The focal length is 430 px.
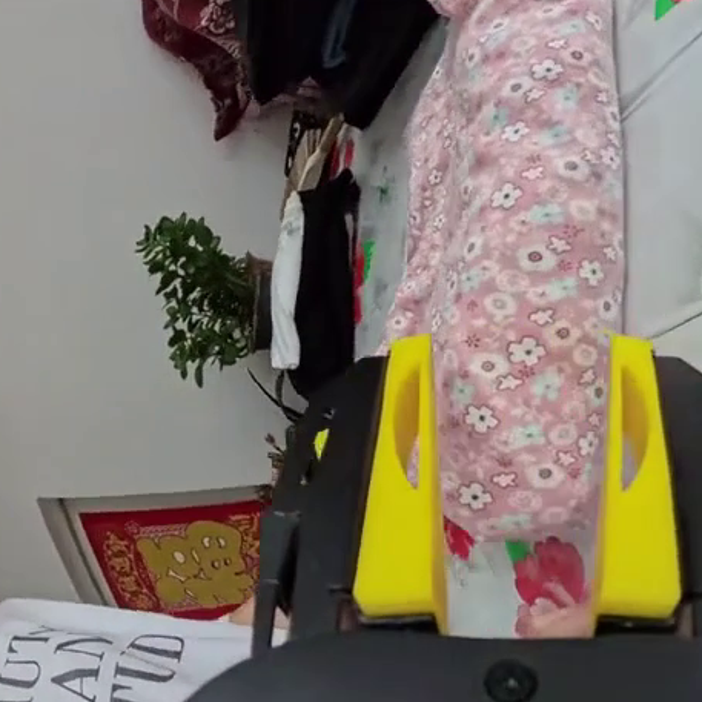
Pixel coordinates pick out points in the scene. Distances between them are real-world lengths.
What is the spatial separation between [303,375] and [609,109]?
0.621 m

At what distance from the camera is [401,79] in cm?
51.5

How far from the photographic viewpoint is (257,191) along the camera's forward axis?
4.447 feet

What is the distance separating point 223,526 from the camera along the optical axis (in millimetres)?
1720

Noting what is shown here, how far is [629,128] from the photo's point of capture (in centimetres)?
14.4

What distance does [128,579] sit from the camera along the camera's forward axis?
1664mm

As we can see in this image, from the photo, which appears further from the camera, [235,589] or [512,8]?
[235,589]

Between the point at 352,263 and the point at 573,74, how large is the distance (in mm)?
558

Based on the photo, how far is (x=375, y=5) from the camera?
0.400m

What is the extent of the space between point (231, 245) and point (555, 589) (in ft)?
4.441

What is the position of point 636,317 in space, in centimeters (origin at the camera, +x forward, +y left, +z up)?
(14.5, -11.2, 1.4)

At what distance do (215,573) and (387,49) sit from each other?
1.940 meters

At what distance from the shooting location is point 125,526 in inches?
63.90

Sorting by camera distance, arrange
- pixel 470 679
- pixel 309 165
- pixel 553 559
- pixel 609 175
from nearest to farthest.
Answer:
pixel 470 679 < pixel 609 175 < pixel 553 559 < pixel 309 165

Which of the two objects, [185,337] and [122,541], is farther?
[122,541]

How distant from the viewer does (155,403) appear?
57.99 inches

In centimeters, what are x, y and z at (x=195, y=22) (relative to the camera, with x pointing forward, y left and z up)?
(91.0, 45.5, 79.9)

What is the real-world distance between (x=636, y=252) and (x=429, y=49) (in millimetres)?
415

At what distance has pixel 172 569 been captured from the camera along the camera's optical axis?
1702 millimetres

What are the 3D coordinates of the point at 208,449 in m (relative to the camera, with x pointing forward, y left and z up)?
(1.557, 0.529, -0.346)

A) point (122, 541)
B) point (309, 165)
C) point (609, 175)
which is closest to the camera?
point (609, 175)

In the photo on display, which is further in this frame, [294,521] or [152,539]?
[152,539]

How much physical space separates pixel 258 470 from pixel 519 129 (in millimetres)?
1606
